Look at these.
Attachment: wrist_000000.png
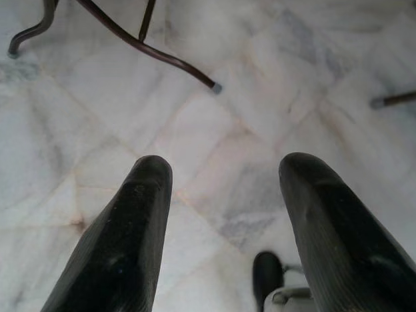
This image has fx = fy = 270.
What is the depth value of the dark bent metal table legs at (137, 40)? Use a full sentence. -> From where the picture was taken, the dark bent metal table legs at (137, 40) is about 24.7 inches away.
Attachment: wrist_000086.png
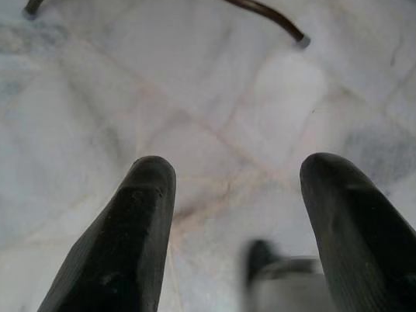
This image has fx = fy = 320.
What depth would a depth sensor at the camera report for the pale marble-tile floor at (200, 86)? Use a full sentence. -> The image puts the pale marble-tile floor at (200, 86) at a depth of 26.8 inches.
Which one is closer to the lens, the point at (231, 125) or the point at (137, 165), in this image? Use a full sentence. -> Measured from the camera, the closer of the point at (231, 125) and the point at (137, 165) is the point at (137, 165).
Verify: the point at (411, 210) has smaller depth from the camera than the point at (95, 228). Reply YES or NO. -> NO
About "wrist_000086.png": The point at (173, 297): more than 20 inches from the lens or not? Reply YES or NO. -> YES
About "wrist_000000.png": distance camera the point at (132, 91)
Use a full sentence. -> The point at (132, 91) appears at a camera distance of 29.8 inches.
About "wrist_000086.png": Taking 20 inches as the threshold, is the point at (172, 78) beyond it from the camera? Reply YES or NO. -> YES
